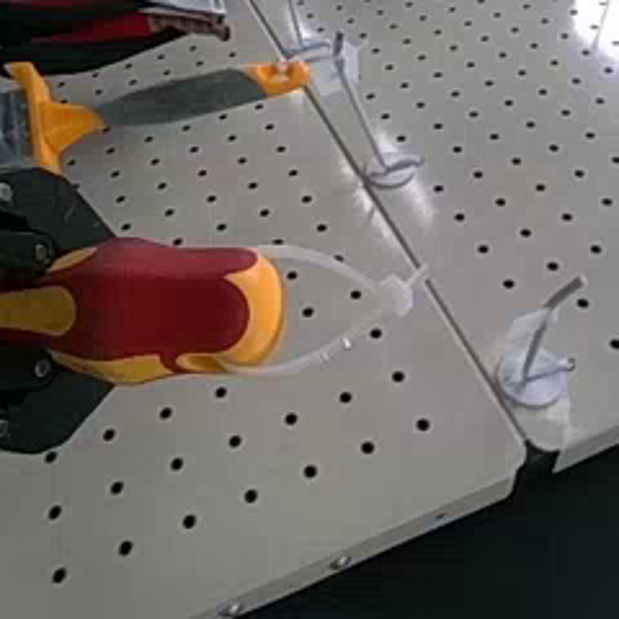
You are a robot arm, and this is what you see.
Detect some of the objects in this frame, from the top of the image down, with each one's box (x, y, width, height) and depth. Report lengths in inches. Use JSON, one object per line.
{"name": "white plastic hook", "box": [286, 0, 44, 57], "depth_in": 19.0}
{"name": "white plastic hook", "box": [333, 31, 93, 157], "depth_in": 14.7}
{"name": "white plastic hook", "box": [495, 276, 90, 134], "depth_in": 10.7}

